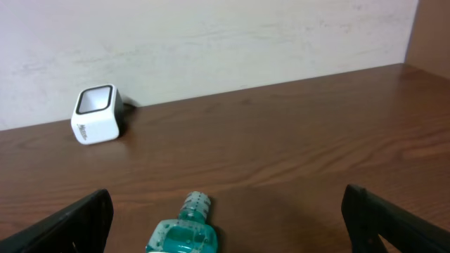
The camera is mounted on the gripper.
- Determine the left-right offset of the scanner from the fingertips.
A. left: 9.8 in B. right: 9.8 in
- A.
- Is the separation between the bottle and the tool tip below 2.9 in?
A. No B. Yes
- A.
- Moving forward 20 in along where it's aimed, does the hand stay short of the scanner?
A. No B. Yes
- A.
